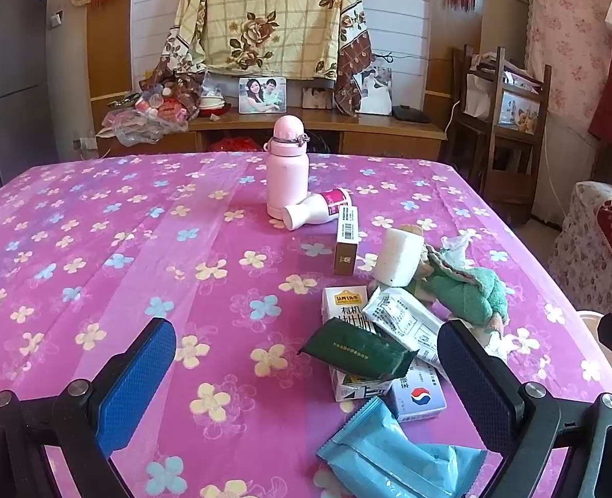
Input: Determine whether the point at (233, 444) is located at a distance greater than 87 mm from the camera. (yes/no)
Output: yes
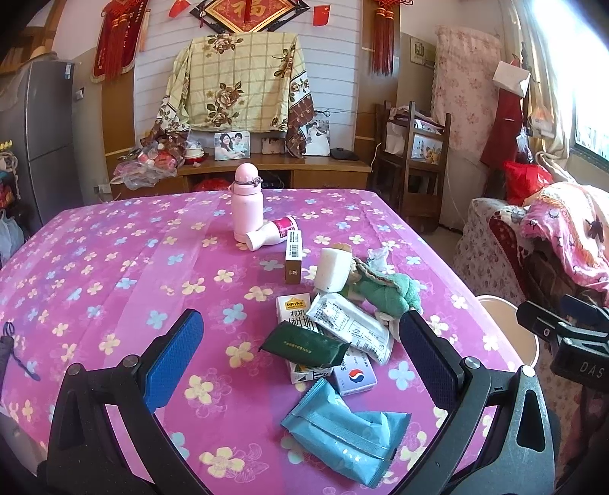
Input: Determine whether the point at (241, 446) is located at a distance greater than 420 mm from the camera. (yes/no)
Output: no
